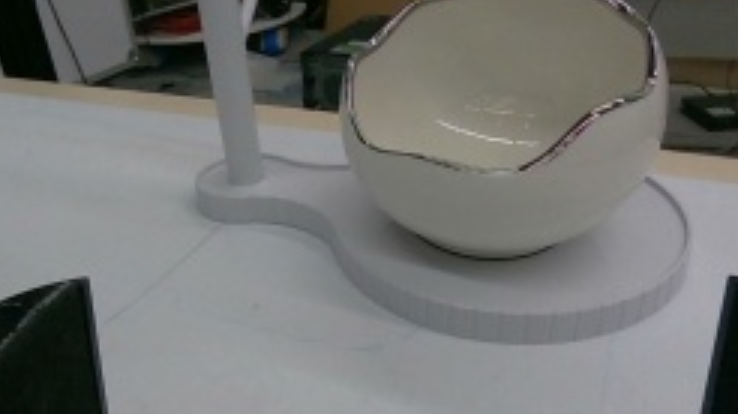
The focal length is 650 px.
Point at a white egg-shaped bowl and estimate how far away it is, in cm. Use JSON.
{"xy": [508, 85], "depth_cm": 31.4}
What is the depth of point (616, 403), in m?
0.23
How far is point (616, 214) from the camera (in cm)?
31.2
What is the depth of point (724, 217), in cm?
32.8
